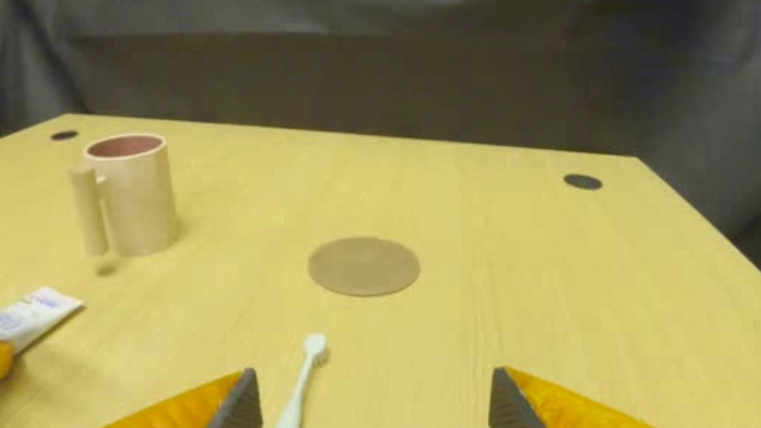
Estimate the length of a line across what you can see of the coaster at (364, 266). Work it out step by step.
Physical span ≈ 8.5 cm
Opposite edges: (308, 266), (420, 266)
Span in the image = 420 − 308 = 112 px
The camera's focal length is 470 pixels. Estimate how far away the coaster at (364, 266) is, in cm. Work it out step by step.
Distance = focal length × physical span ÷ span in the image = 470 × 8.5 ÷ 112 = 35.7 cm
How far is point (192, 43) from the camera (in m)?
0.704
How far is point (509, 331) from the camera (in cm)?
27.6
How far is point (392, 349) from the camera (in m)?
0.261
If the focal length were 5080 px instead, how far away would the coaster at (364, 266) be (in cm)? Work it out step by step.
Distance = focal length × physical span ÷ span in the image = 5080 × 8.5 ÷ 112 = 385.5 cm
